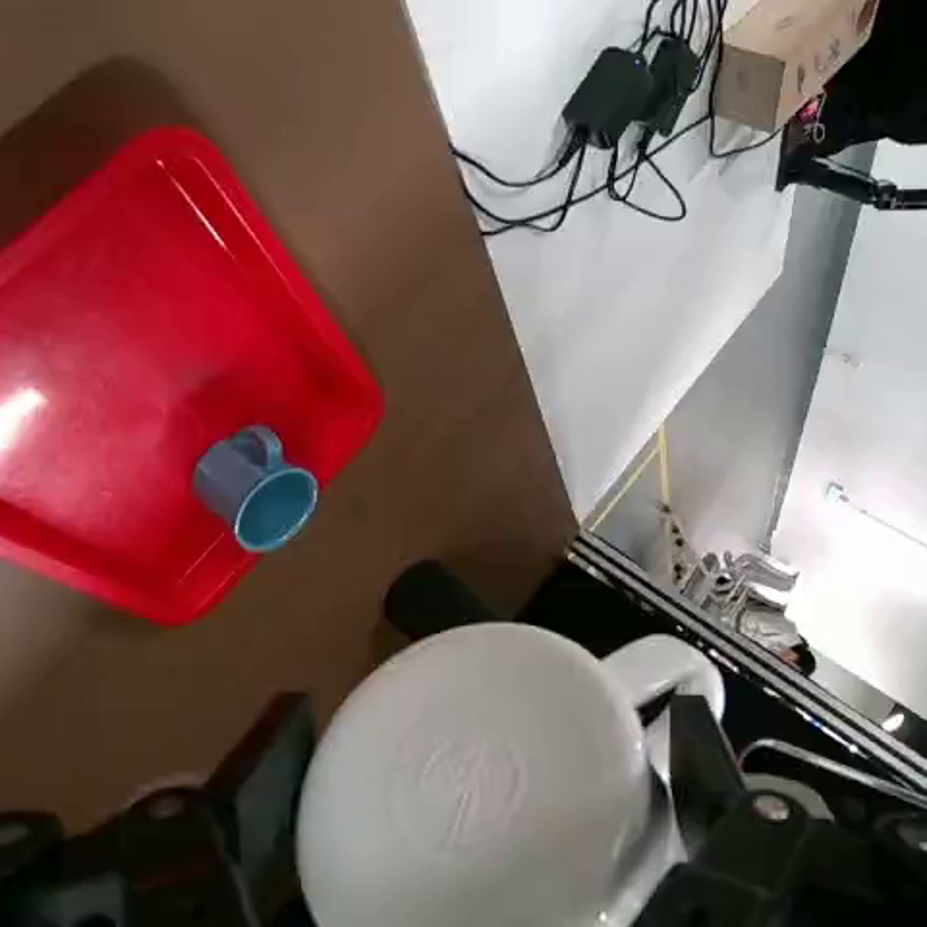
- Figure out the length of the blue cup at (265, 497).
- 0.094 meters
